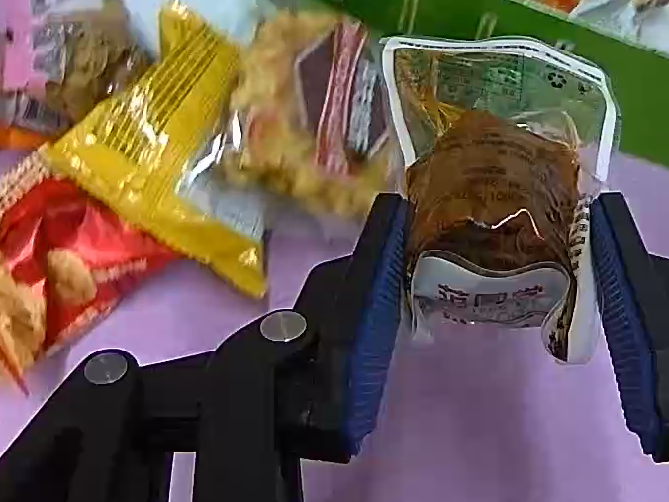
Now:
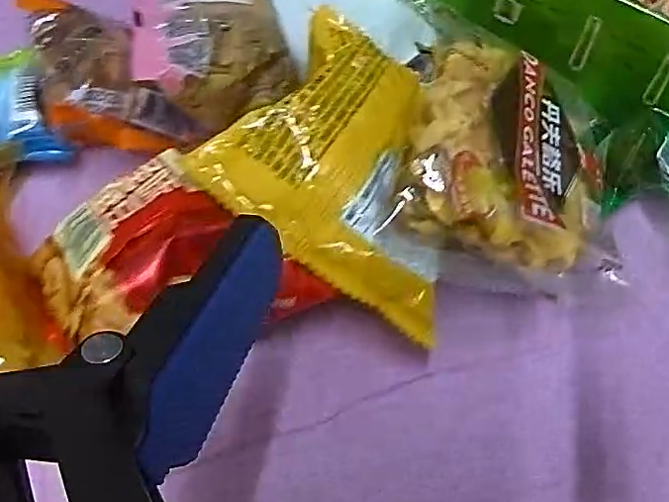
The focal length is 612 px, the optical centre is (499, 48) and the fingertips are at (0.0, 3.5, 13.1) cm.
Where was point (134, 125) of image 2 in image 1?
[19, 126]
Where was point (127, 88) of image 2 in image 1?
[9, 96]
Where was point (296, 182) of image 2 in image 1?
[139, 160]
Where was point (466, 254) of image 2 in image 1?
[285, 208]
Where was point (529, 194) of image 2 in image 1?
[327, 149]
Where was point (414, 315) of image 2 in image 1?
[244, 269]
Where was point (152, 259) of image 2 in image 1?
[28, 239]
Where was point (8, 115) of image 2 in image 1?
out of view
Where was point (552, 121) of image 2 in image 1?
[367, 81]
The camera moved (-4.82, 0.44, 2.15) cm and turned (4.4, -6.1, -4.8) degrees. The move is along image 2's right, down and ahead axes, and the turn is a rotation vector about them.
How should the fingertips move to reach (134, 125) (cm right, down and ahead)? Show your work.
Same point in image 1: (19, 126)
Lens distortion: too large to triangulate
Estimated depth ≈ 18.9 cm
Right of the camera ≈ -13.0 cm
Down from the camera ≈ 2.7 cm
From the fingertips = (right, down, depth) - fingertips = (-13.0, 2.7, 18.9) - (0.0, 3.5, 13.1) = (-13.0, -0.8, 5.8) cm
Is that point where the fingertips would close? no
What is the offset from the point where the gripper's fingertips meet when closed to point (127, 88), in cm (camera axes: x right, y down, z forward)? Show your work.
Same point in image 1: (9, 96)
Lens distortion: too large to triangulate
Estimated depth ≈ 18.5 cm
Right of the camera ≈ -13.0 cm
Down from the camera ≈ 1.4 cm
From the fingertips = (right, down, depth) - fingertips = (-13.0, 1.4, 18.5) - (0.0, 3.5, 13.1) = (-13.0, -2.1, 5.4) cm
Is that point where the fingertips would close? no
